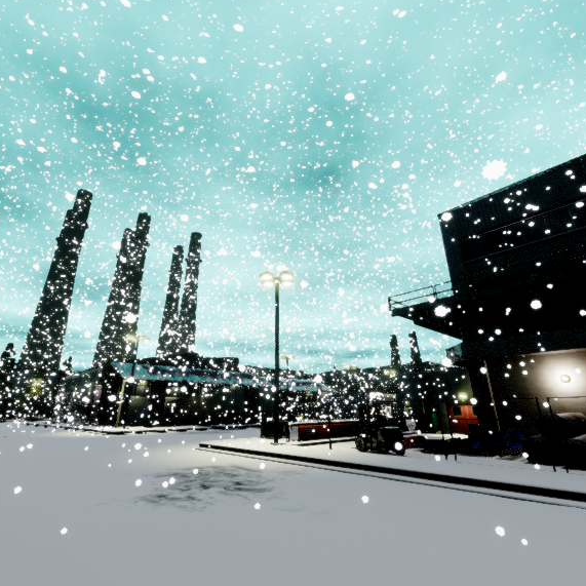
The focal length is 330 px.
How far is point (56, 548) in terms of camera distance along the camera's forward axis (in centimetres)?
534

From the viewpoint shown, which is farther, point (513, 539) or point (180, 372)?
point (180, 372)

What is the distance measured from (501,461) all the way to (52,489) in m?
15.6

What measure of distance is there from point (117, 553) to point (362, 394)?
7818 centimetres

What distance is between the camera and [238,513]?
7.10 metres

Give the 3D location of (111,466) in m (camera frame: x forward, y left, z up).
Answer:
(13.19, 7.27, -6.94)

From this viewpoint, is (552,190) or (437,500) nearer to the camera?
(437,500)

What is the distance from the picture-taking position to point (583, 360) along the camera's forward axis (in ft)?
54.8

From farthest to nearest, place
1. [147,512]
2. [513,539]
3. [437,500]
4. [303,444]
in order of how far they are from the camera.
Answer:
[303,444] → [437,500] → [147,512] → [513,539]

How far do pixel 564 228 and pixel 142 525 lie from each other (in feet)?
76.3

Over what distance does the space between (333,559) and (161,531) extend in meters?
3.24

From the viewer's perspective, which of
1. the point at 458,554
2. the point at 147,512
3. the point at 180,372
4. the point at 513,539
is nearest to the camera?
the point at 458,554

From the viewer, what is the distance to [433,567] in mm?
4683

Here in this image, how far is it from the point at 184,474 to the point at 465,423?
2411 cm

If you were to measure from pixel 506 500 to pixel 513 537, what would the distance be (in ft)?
9.13

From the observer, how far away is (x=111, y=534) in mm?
5935

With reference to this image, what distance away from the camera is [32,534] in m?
5.95

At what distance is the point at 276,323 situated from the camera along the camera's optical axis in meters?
20.7

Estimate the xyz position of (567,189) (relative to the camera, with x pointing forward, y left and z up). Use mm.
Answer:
(18731, -15535, 5867)

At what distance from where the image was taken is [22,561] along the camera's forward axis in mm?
4864

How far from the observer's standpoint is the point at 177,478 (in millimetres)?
10759

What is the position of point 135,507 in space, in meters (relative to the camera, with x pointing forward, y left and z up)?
(7.58, 3.59, -4.90)

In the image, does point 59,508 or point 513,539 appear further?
point 59,508
